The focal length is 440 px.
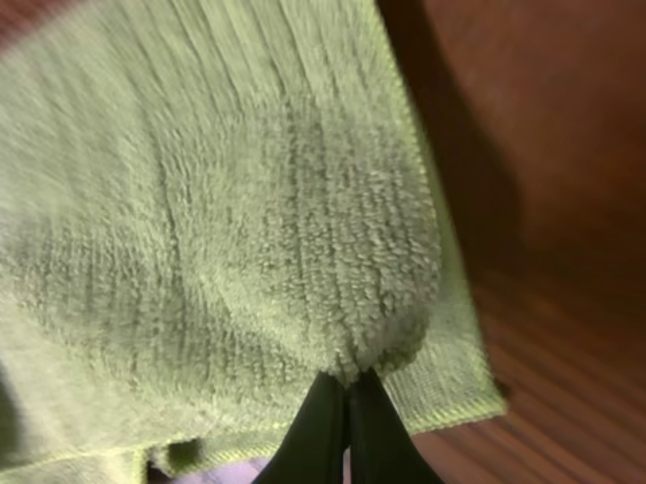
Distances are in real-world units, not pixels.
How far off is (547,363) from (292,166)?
0.312 feet

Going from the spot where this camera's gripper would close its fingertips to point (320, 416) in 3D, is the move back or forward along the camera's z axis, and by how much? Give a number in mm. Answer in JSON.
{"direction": "back", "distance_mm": 24}

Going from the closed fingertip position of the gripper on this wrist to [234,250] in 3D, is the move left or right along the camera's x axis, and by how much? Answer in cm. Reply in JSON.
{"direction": "left", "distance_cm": 3.1}

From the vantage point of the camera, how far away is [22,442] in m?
0.175

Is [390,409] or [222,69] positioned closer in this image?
[390,409]

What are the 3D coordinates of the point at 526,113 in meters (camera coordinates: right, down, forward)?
(0.057, -0.036, 0.119)

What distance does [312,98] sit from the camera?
13.0 centimetres

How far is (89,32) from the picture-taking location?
0.505 feet

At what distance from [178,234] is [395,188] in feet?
0.237

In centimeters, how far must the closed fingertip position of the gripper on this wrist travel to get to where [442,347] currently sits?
4.8

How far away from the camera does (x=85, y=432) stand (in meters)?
0.164

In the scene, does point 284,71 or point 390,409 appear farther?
point 284,71

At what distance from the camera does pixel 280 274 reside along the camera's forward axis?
0.130 m

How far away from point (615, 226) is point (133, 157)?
149 mm

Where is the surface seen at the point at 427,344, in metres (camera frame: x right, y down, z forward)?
(0.032, 0.031, 0.131)

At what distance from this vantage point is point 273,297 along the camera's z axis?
0.427ft

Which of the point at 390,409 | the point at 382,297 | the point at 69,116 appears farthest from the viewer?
the point at 69,116

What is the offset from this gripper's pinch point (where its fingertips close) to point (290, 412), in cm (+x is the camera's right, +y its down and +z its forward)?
(-1.4, 1.8, 4.0)

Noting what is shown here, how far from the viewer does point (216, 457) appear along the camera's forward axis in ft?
0.511

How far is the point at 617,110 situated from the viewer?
11.3cm

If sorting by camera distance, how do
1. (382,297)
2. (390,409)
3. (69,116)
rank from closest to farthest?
1. (390,409)
2. (382,297)
3. (69,116)

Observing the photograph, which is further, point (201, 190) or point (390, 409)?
point (201, 190)

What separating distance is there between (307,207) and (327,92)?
0.035 meters

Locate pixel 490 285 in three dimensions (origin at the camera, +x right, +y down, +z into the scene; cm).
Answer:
(5.0, 1.3, 12.7)

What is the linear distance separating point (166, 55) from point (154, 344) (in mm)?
95

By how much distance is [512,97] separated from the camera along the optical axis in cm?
12.0

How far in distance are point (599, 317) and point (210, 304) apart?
0.381 feet
